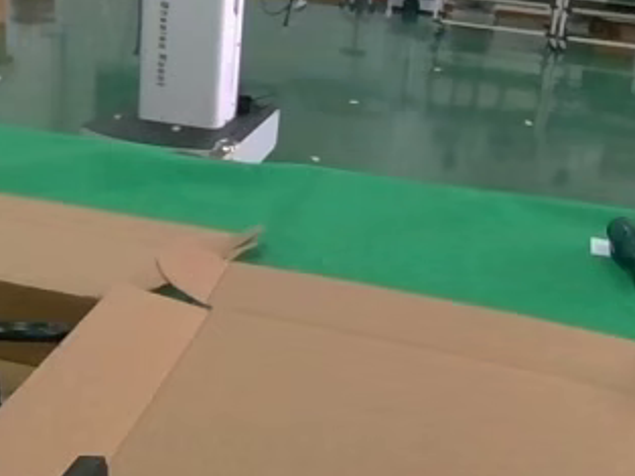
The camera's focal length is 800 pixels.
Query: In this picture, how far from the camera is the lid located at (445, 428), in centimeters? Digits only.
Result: 40.3
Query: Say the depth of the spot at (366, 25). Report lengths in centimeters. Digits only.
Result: 587.4
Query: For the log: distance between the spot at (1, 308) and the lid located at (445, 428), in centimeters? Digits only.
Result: 26.3
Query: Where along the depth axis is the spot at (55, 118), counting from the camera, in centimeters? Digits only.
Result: 343.7
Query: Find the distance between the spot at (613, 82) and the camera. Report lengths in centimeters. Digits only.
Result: 495.3
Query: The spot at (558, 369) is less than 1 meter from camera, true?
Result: yes
